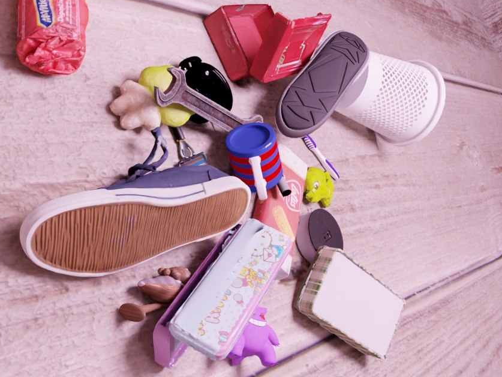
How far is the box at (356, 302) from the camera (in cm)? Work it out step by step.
Endpoints: (308, 273), (395, 330)
True size ≈ 17.2 cm
Apparent size = √((395 − 308)² + (330 − 273)²) = 104 px
Focal length ≈ 550 px
Depth = focal length × true size ÷ apparent size = 550 × 17.2 ÷ 104 = 91.0 cm
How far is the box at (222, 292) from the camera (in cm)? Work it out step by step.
Endpoints: (257, 219), (169, 367)
True size ≈ 21.3 cm
Apparent size = √((257 − 169)² + (367 − 219)²) = 172 px
Depth = focal length × true size ÷ apparent size = 550 × 21.3 ÷ 172 = 68.1 cm
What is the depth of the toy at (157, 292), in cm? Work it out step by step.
Endpoints: (120, 315), (188, 270)
True size ≈ 9.8 cm
Apparent size = √((188 − 120)² + (315 − 270)²) = 82 px
Depth = focal length × true size ÷ apparent size = 550 × 9.8 ÷ 82 = 65.7 cm
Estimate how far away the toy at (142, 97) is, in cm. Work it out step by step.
Endpoints: (111, 111), (192, 112)
True size ≈ 11.1 cm
Apparent size = √((192 − 111)² + (112 − 111)²) = 81 px
Depth = focal length × true size ÷ apparent size = 550 × 11.1 ÷ 81 = 75.4 cm
